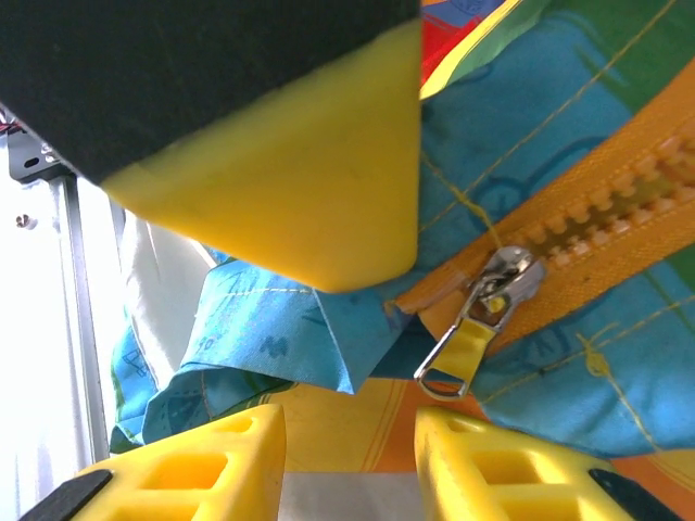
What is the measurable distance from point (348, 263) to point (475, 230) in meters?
0.02

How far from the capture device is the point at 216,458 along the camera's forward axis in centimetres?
7.0

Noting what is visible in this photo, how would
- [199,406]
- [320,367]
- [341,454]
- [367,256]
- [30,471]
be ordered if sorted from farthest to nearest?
[30,471] > [341,454] > [199,406] > [320,367] > [367,256]

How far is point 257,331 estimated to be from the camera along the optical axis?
0.10 m

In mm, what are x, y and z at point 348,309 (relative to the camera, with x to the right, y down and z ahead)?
(0, 7, 70)

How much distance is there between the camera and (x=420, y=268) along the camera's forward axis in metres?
0.07

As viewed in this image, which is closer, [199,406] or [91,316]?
[199,406]

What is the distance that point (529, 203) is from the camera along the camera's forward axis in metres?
0.06

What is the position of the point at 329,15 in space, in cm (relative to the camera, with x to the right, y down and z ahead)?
(-0.1, -2.0, 3.3)

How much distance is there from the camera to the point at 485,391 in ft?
0.24

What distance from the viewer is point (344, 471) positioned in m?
0.19

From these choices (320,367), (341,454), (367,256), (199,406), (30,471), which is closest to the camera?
(367,256)

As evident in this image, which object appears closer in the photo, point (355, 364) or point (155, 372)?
point (355, 364)

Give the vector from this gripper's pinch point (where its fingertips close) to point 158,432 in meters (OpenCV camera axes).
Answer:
(-0.063, 0.020, 0.046)

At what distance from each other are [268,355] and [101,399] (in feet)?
0.59

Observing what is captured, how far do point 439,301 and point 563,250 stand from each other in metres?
0.02

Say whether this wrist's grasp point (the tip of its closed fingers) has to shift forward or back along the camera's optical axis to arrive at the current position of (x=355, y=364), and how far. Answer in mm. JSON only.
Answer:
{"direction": "back", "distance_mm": 21}

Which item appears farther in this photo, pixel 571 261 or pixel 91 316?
pixel 91 316

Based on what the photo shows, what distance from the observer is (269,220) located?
4.6 centimetres

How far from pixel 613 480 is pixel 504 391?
0.02 metres

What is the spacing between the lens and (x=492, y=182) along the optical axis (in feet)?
0.20

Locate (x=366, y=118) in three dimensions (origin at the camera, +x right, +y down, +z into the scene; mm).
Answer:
(2, -13, 37)

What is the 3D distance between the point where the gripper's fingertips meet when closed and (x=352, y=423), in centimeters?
10.0

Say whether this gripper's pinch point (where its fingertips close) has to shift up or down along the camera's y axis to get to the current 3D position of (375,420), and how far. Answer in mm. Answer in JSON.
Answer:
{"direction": "down", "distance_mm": 32}

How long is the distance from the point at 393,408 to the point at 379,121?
0.17 meters

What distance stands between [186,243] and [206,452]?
19.3 centimetres

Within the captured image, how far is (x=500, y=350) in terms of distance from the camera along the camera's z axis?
7.1cm
